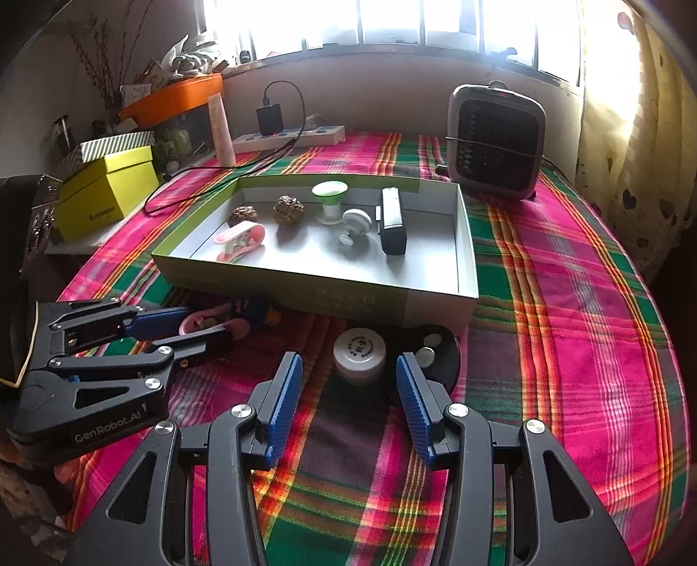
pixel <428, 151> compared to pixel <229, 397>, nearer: Pixel <229, 397>.
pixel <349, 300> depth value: 0.15 meters.
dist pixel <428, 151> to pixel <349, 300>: 0.38 meters.
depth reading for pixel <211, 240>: 0.24 meters.
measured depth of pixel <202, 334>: 0.13 meters.
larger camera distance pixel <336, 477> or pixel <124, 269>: Pixel <124, 269>.
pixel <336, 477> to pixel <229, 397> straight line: 0.07 meters.
